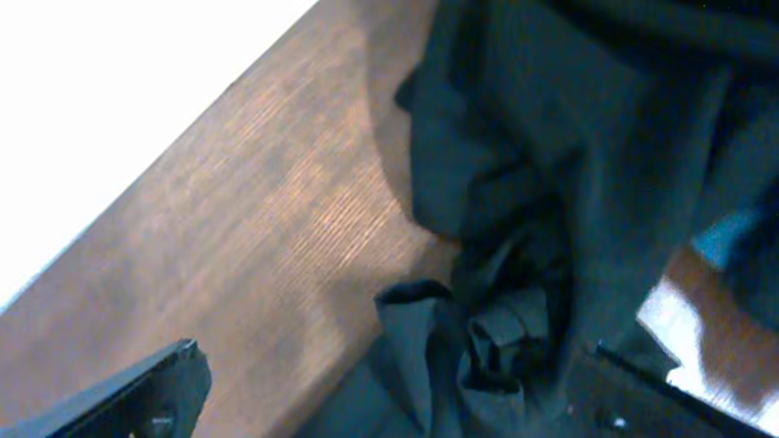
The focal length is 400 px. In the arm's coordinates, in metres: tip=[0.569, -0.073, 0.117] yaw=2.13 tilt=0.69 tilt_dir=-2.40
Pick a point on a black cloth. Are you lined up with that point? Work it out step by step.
Black cloth: at (586, 132)
Going straight down, the gripper lands at: (413, 344)
Error right in the picture ~ 0.070 m
Error up in the picture ~ 0.081 m
Picture right, in the arm's axes = (cos(yaw), sin(yaw)) = (cos(2.13), sin(2.13)) = (-0.531, 0.848)
Picture up, in the arm's axes = (-sin(yaw), cos(yaw)) = (-0.848, -0.531)
Move = error right * picture right + error up * picture up = 0.070 * (-0.531, 0.848) + 0.081 * (-0.848, -0.531) = (-0.106, 0.016) m
New position = tip + move = (0.569, -0.073) + (-0.106, 0.016) = (0.463, -0.057) m
Length of the move = sqrt((-0.106)**2 + 0.016**2) = 0.107 m
Lined up (within 0.02 m)? 0.107 >= 0.02, so no
